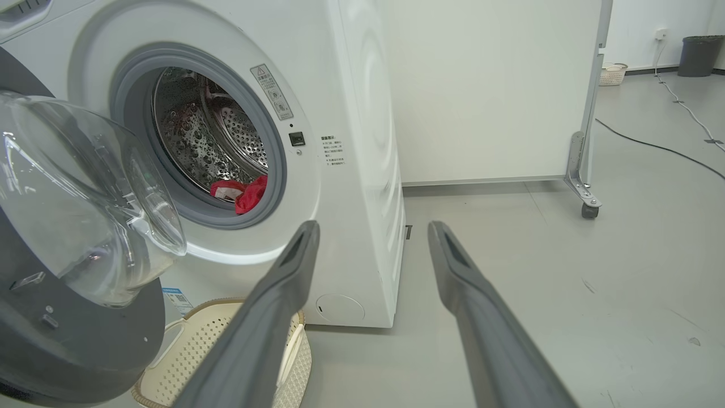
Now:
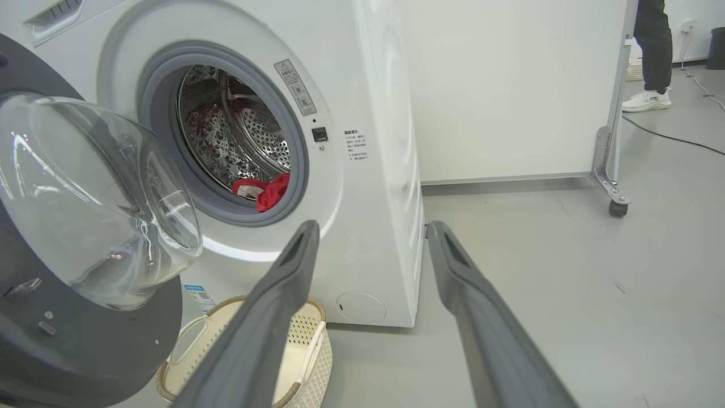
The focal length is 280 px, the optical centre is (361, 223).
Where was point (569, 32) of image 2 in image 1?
[545, 39]
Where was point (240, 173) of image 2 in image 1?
[219, 174]
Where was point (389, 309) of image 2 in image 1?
[368, 310]
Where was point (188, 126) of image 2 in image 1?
[165, 126]
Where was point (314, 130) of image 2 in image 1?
[291, 135]
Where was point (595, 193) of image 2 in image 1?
[568, 196]
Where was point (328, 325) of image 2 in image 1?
[307, 327]
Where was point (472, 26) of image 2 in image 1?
[452, 32]
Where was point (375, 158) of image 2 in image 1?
[352, 164]
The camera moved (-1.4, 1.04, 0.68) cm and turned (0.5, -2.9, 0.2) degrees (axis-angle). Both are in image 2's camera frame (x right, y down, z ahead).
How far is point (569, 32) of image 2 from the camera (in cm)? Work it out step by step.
In image 1: (545, 39)
Lens distortion: too large to triangulate
Depth ≈ 72.9 cm
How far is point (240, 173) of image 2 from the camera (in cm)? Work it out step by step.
In image 1: (219, 174)
Lens distortion: small
With the camera's turn undone = (219, 174) rotated by (-0.5, 2.9, -0.2) degrees = (236, 178)
Shift in y = 178 - 173 = 5 px, too small to triangulate
Depth ≈ 65.9 cm
